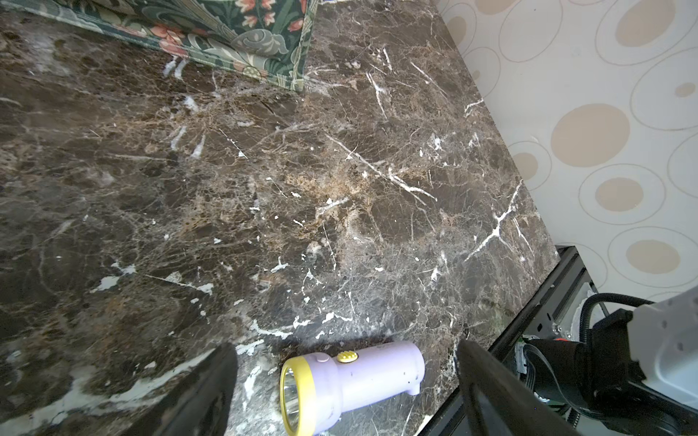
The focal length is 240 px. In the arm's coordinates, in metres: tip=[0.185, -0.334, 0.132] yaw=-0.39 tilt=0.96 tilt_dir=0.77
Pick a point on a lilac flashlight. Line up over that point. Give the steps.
Lilac flashlight: pixel (325, 386)
Going straight down, the gripper lands at: (270, 339)
Offset right in the image: about 0.029 m
Offset up in the image: about -0.027 m
Image right, in the arm's axes = (cos(yaw), sin(yaw)) = (cos(-0.39), sin(-0.39)) = (0.925, -0.380)
Image up, in the arm's axes = (-sin(yaw), cos(yaw)) = (0.380, 0.925)
Move = offset right * image right + offset up * image up = 0.029 * (0.925, -0.380) + (-0.027) * (0.380, 0.925) = (0.017, -0.036) m
Goal = tip + move = (0.185, -0.334) + (0.017, -0.036) = (0.202, -0.370) m
Distance to move = sqrt(0.017^2 + (-0.036)^2) = 0.040 m
Lined up to begin with (within 0.02 m)? 0.040 >= 0.02, so no
